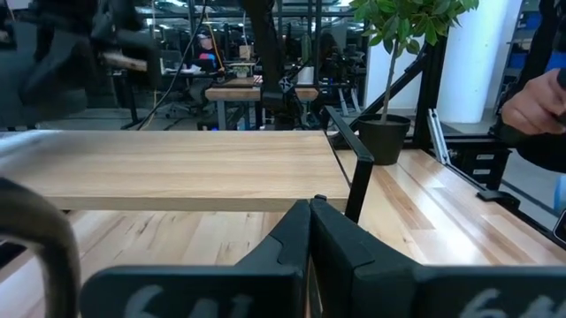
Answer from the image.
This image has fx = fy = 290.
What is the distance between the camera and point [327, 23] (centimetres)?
299.6 centimetres
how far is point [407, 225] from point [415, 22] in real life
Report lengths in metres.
0.365 metres
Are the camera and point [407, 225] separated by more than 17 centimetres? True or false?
True
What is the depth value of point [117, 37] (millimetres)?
300 millimetres
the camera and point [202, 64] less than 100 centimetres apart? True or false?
False
